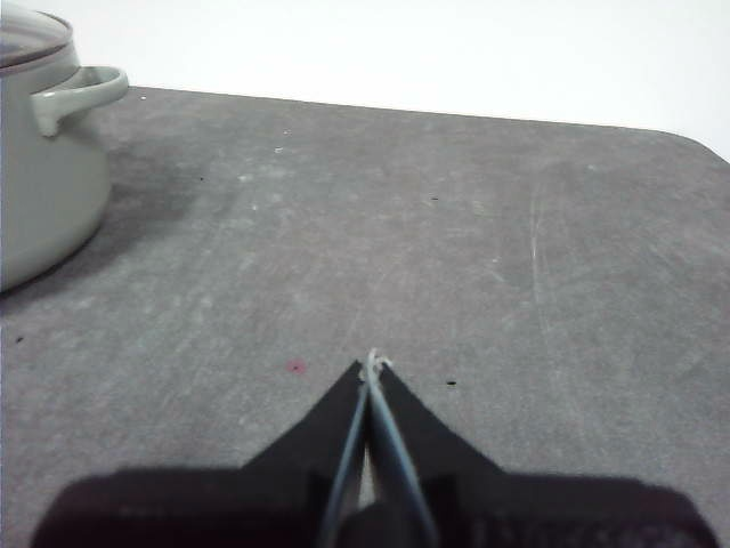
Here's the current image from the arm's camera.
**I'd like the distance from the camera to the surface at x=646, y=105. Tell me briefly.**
The depth is 71.5 centimeters.

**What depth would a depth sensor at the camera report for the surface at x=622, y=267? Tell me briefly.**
It's roughly 41.7 centimeters from the lens.

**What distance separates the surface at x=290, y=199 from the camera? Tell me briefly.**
Approximately 47.8 centimeters.

